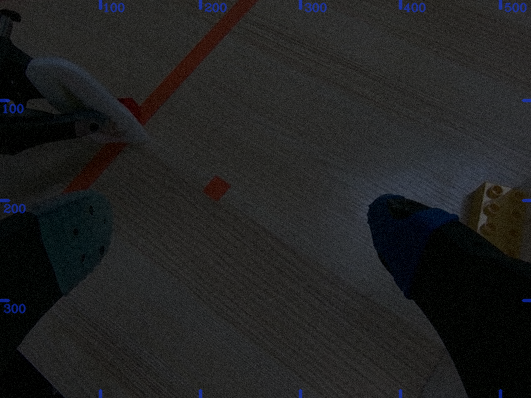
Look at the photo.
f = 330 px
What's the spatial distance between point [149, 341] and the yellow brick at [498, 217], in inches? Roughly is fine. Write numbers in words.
twelve inches
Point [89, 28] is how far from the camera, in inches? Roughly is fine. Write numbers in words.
fifteen inches
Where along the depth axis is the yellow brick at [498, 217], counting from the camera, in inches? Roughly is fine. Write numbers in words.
ten inches
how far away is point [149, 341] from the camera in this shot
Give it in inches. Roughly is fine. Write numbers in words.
ten inches
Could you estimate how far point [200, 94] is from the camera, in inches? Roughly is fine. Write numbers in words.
thirteen inches
